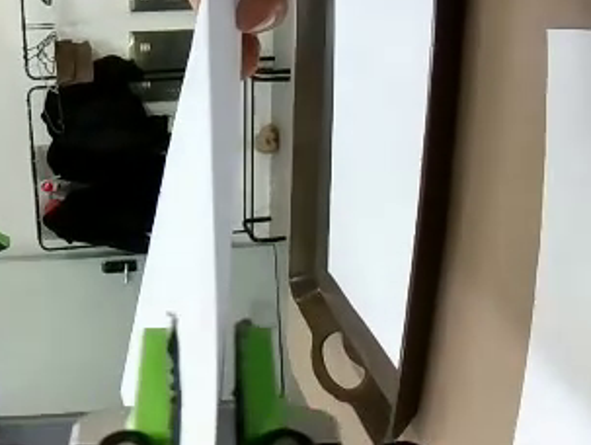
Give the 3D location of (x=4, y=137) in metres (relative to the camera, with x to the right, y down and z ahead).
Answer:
(-1.718, -0.490, 3.908)

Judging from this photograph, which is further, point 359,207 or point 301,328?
point 301,328

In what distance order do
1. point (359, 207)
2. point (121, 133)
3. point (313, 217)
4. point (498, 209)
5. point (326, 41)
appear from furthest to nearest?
point (121, 133) > point (313, 217) > point (326, 41) > point (359, 207) > point (498, 209)

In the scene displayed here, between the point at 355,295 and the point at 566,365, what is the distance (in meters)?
0.300

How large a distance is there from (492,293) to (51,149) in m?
3.889

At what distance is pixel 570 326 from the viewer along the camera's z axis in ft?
1.117

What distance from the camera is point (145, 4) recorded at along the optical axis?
12.572 feet

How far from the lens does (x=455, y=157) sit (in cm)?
44.4

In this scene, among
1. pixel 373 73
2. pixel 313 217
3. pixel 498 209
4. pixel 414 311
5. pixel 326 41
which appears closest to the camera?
pixel 498 209

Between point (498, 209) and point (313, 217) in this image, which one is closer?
point (498, 209)

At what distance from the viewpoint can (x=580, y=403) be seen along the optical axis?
33.4cm

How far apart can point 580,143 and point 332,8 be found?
347mm

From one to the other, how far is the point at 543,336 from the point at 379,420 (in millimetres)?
233

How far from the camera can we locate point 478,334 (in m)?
0.435

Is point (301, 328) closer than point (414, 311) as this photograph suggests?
No

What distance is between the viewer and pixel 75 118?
381.7cm

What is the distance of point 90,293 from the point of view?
4408 mm

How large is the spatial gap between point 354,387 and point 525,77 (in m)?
0.346

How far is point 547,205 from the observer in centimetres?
35.4

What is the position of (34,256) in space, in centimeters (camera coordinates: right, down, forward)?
(-163.9, 23.4, 423.4)

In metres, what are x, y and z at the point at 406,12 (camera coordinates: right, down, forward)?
(0.080, -0.145, 0.475)

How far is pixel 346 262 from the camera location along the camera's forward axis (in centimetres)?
65.2

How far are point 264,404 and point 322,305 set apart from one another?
601 millimetres
